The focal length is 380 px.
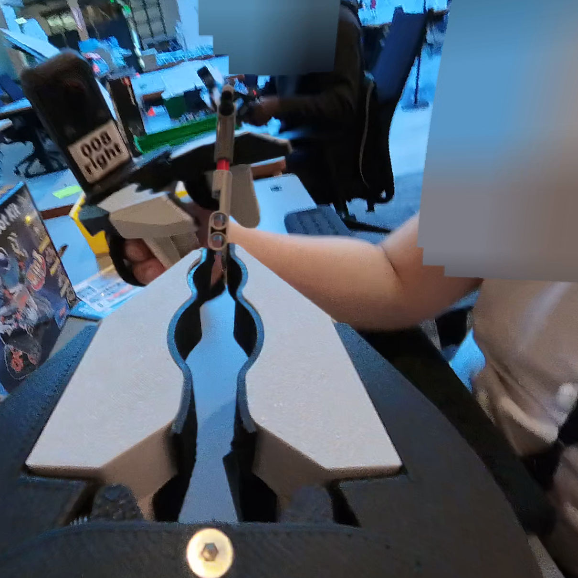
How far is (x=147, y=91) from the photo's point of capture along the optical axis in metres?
1.953

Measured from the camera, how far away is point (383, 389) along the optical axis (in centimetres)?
8.3

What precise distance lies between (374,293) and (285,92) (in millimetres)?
1138

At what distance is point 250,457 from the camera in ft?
0.254

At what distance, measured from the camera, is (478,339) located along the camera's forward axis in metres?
0.442

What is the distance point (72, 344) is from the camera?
8.2 centimetres

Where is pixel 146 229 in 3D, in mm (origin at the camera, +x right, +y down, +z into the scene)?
(-69, -29, 173)

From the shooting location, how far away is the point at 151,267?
25.5 centimetres

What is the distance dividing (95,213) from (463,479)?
207 millimetres

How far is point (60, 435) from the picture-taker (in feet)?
0.208

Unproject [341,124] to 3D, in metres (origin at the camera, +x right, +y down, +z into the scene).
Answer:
(0.153, -0.558, 1.343)

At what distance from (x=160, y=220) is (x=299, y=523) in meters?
0.141

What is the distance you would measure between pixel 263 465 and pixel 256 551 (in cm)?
2.2

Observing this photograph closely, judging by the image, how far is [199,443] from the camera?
0.402 m

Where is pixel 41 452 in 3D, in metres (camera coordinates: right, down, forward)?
(-0.043, 0.028, 0.060)

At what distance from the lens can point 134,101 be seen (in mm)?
1214
